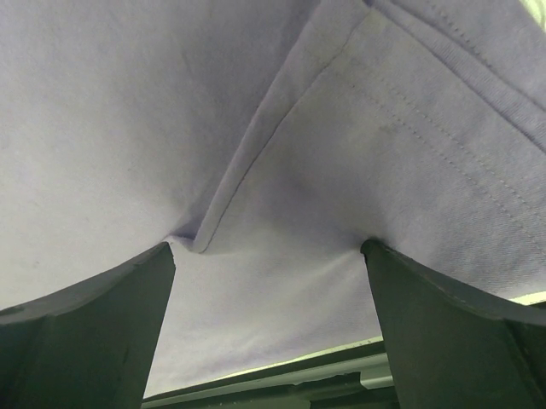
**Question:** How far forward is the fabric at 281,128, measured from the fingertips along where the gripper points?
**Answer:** roughly 19 mm

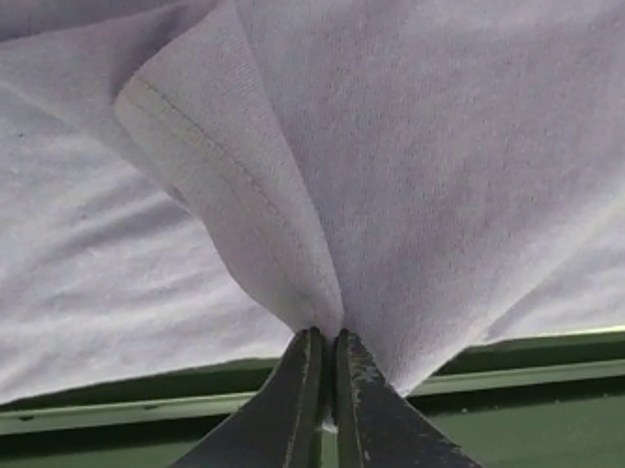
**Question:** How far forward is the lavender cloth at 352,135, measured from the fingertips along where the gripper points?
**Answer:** roughly 71 mm

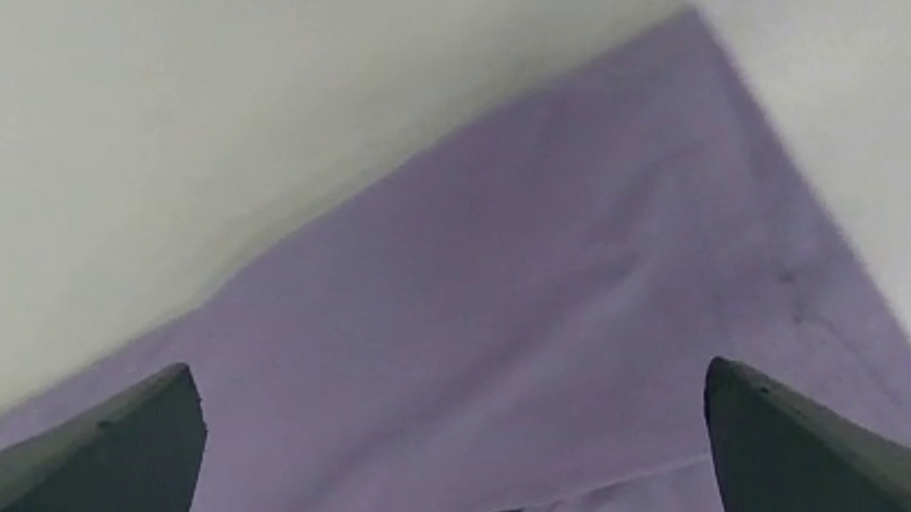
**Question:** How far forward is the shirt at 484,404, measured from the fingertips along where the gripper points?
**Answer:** roughly 67 mm

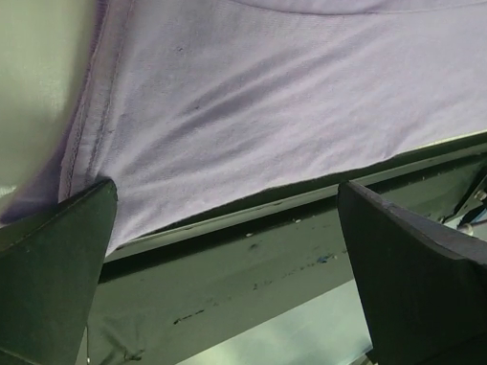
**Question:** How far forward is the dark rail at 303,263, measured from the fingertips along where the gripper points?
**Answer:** roughly 32 mm

